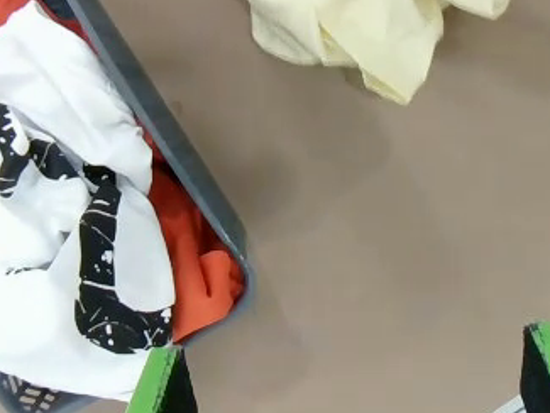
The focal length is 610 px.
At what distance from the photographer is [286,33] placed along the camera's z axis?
0.464 m

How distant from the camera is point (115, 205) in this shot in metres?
0.362

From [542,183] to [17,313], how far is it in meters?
0.434

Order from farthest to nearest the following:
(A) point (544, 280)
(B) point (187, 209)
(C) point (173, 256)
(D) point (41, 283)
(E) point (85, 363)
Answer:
(A) point (544, 280) > (B) point (187, 209) > (C) point (173, 256) > (E) point (85, 363) > (D) point (41, 283)

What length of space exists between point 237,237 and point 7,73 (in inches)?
8.51

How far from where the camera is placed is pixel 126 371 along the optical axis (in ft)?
1.227

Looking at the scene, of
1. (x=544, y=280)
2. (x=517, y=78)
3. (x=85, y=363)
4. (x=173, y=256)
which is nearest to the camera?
(x=85, y=363)

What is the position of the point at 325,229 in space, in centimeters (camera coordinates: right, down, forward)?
(4.3, 1.9, 51.9)

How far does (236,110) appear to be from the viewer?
49.9 centimetres

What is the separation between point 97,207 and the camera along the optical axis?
0.354 metres

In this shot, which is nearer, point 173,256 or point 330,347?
point 173,256

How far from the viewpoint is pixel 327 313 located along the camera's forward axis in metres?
0.535

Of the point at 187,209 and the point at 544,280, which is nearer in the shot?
the point at 187,209

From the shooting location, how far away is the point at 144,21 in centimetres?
48.4

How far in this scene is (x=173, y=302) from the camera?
375 mm

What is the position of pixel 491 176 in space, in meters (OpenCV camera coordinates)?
(0.188, -0.025, 0.509)

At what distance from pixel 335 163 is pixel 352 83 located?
0.068m

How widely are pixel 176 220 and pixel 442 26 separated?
26.9 centimetres

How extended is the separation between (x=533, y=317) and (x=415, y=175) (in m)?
0.184

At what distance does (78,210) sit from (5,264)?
55 mm

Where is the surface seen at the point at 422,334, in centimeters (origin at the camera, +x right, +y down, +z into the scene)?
(13.2, 11.8, 53.9)

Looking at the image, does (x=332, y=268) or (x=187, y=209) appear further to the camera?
(x=332, y=268)

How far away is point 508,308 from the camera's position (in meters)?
0.535
